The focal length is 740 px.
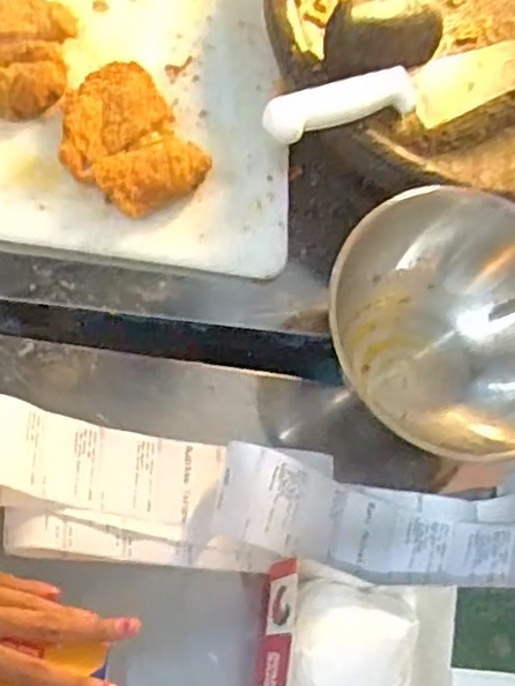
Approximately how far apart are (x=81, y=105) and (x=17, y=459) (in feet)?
0.913

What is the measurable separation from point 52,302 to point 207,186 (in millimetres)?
152

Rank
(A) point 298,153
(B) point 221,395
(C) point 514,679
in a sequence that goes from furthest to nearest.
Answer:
(A) point 298,153
(B) point 221,395
(C) point 514,679

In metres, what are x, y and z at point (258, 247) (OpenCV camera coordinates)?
(-0.003, -0.070, 0.610)

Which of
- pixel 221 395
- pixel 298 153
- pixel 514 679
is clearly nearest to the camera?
pixel 514 679

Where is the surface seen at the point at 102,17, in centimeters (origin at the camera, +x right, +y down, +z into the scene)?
(-13.2, -26.1, 65.6)

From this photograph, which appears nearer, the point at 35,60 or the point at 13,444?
the point at 13,444

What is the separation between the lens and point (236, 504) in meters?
0.480

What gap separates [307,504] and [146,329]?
17.4cm

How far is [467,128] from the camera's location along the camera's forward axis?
0.667 m

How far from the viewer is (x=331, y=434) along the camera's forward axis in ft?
2.001

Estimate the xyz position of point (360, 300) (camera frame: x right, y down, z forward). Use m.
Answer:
(0.076, -0.028, 0.610)

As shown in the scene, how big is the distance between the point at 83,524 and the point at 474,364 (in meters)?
0.327

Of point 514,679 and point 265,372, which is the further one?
point 265,372

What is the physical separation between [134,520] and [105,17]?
1.378ft

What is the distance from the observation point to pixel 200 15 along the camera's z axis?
685 millimetres

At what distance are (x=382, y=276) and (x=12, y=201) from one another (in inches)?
11.15

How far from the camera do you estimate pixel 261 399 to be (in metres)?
0.573

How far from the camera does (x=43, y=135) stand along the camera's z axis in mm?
573

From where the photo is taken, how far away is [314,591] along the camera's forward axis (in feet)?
1.597

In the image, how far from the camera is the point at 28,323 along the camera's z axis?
54.3 cm

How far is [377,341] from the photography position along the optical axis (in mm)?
625

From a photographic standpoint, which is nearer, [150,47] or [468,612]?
[468,612]
